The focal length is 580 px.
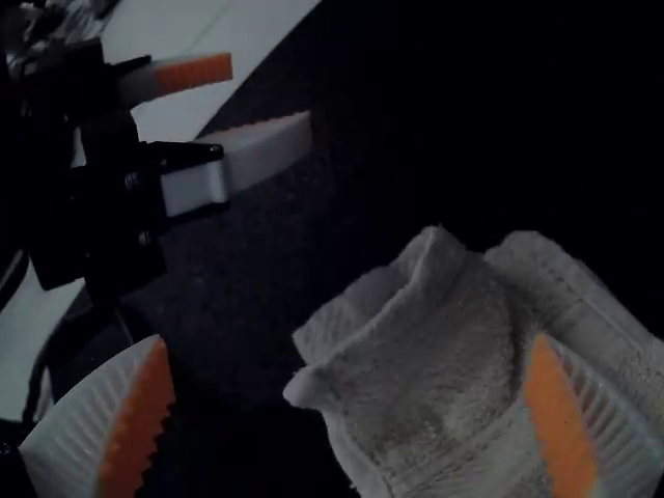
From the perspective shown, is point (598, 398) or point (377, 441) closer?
point (598, 398)

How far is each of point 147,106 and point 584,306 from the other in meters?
0.490

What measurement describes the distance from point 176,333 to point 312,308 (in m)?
0.112

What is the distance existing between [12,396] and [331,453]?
436 millimetres

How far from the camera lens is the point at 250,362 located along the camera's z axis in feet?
0.981

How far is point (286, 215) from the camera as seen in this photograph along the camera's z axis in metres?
0.328

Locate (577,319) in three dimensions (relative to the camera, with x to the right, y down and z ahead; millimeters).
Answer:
(77, 19, 170)

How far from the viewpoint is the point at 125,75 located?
236mm

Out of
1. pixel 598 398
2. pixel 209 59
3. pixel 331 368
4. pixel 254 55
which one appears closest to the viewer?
pixel 598 398

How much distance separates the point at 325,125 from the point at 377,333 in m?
0.214

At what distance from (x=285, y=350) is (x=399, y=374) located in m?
0.135

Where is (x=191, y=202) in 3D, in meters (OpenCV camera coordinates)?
(-0.043, -0.017, 0.162)

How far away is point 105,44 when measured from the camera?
808mm

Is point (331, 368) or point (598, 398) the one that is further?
point (331, 368)

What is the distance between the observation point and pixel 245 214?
0.353 meters

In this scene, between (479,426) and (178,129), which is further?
(178,129)

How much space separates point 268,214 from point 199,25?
0.331 meters

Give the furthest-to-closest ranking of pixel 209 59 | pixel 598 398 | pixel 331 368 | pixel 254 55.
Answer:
pixel 254 55
pixel 209 59
pixel 331 368
pixel 598 398

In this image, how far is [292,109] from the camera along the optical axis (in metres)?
0.369

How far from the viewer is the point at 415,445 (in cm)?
16.4

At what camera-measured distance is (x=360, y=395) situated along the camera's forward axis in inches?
6.25

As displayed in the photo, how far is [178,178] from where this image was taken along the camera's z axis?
0.513 ft

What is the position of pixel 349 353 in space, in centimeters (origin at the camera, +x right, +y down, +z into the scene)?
(0.3, 2.5, 15.2)
